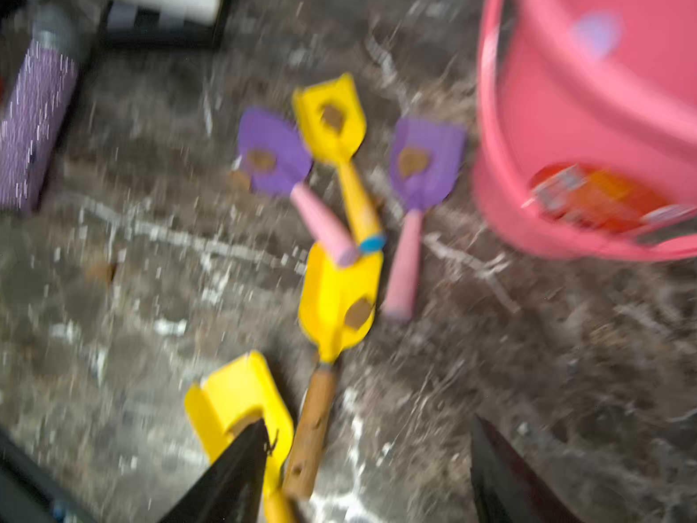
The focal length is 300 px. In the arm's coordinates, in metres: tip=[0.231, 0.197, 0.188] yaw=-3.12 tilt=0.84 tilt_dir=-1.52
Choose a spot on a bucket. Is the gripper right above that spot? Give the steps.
Bucket: at (635, 117)
Going straight down, the gripper lands at: (369, 408)
Gap right in the picture ≈ 0.113 m
Gap up in the picture ≈ 0.114 m
Picture right, in the arm's axes = (cos(yaw), sin(yaw)) = (cos(-3.12), sin(-3.12)) = (-1.000, -0.022)
Picture up, in the arm's axes = (-sin(yaw), cos(yaw)) = (0.022, -1.000)
Move = gap right × picture right + gap up × picture up = 0.113 × (-1.000, -0.022) + 0.114 × (0.022, -1.000) = (-0.110, -0.116) m
Target = tip + move = (0.231, 0.197) + (-0.110, -0.116) = (0.121, 0.081) m
Distance to move = √((-0.110)² + (-0.116)²) = 0.160 m
Lined up (within 0.02 m)? 0.160 ≥ 0.02, so no
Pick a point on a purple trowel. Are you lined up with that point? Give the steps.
Purple trowel: at (271, 150)
Going straight down, the gripper lands at: (369, 408)
Gap right in the picture ≈ -0.110 m
Gap up in the picture ≈ 0.241 m
Picture right, in the arm's axes = (cos(yaw), sin(yaw)) = (cos(-3.12), sin(-3.12)) = (-1.000, -0.022)
Picture up, in the arm's axes = (-sin(yaw), cos(yaw)) = (0.022, -1.000)
Move = gap right × picture right + gap up × picture up = -0.110 × (-1.000, -0.022) + 0.241 × (0.022, -1.000) = (0.115, -0.239) m
Target = tip + move = (0.231, 0.197) + (0.115, -0.239) = (0.346, -0.042) m
Distance to move = √(0.115² + (-0.239)²) = 0.265 m
Lined up (within 0.02 m)? 0.265 ≥ 0.02, so no
